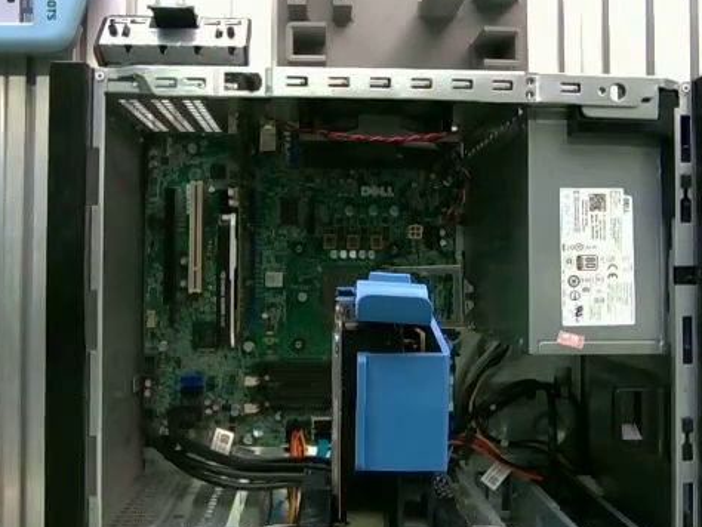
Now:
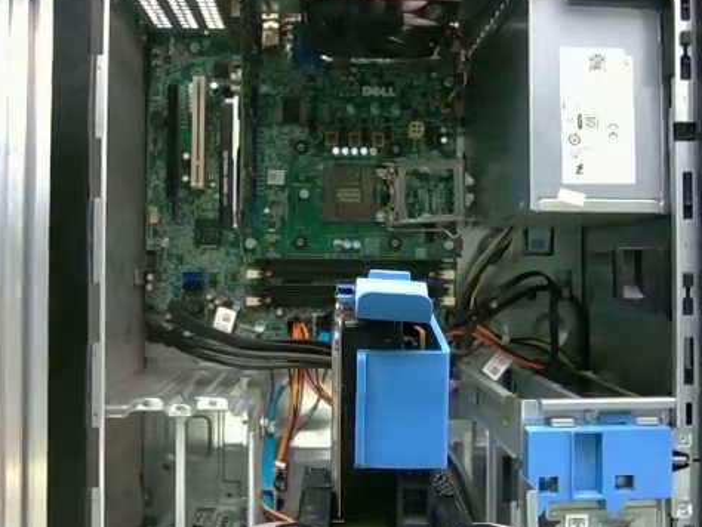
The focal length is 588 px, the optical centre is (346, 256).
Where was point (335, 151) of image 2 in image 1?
[333, 254]
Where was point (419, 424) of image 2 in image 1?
moved
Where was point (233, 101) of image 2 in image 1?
[230, 217]
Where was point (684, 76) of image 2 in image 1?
[684, 218]
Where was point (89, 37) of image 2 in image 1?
[84, 189]
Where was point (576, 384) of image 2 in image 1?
[575, 503]
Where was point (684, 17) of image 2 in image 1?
[685, 158]
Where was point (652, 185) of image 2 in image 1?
[651, 326]
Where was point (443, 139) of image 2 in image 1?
[442, 242]
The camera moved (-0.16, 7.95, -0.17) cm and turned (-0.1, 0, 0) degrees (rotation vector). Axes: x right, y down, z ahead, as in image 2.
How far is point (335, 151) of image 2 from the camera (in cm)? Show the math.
In image 1: (333, 254)
Lens distortion: small
Corrected for the turn = (333, 254) rotated by (0.1, 0, 0) degrees = (333, 253)
Parallax in y = 253 - 151 = 102 px
Pixels from centre = 253 - 256 = -3 px
Depth = (focal length * move down - pixels from centre * move ahead) / parallax = (588 * 7.95 - (-3) * (-0.17)) / 102 = (4674.6 - 0.51) / 102 = 4674.09 / 102 = 45.8 cm
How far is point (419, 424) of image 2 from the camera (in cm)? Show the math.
In image 1: it moved, so can't triangulate
Depth ~ 12.7 cm
